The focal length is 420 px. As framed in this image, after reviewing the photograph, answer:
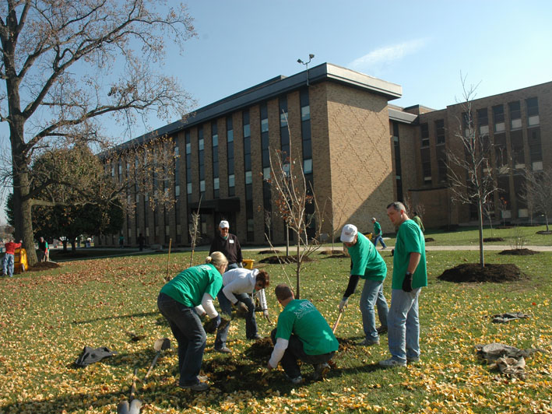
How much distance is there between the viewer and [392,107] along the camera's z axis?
152 ft

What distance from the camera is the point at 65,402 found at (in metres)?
4.56

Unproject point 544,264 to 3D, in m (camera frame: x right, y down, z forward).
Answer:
(8.05, 1.72, 12.58)

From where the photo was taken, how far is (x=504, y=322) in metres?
6.49

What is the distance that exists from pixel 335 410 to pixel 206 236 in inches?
1468

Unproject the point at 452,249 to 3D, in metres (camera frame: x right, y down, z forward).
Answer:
(8.17, 1.96, 19.32)

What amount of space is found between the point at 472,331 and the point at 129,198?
28552mm

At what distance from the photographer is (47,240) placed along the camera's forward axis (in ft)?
119

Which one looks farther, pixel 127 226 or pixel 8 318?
pixel 127 226

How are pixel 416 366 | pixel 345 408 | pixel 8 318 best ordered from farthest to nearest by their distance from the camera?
pixel 8 318, pixel 416 366, pixel 345 408

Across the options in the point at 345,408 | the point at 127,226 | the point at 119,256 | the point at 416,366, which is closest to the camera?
the point at 345,408

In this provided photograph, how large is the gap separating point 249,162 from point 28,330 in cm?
2932

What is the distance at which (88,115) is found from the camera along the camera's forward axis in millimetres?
20492

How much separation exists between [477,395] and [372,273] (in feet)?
6.44

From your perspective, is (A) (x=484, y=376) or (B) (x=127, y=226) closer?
(A) (x=484, y=376)

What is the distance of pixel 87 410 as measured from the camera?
4.31 meters

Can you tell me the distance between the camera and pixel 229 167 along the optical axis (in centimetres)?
3843

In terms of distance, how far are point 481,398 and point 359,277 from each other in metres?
2.02

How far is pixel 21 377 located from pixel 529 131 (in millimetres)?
46214

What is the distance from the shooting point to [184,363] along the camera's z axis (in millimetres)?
4489

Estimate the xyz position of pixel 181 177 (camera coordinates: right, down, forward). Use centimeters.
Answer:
(-1019, -322, 4434)

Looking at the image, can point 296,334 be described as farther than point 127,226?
No

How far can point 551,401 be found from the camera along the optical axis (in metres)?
3.82
